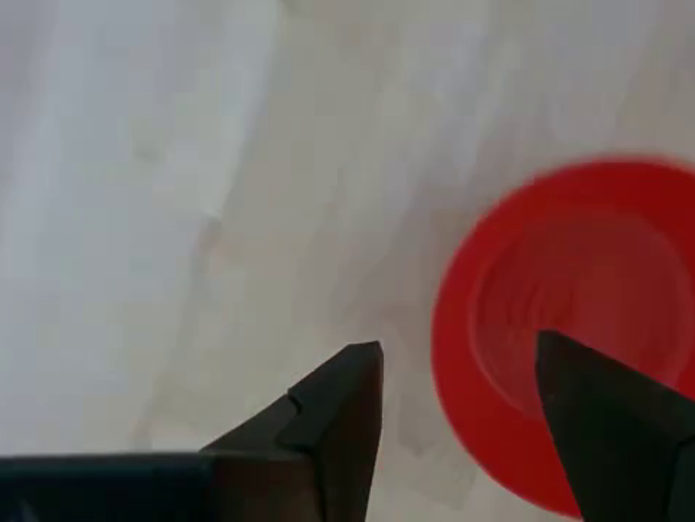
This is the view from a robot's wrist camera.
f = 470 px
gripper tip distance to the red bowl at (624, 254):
0.118 m
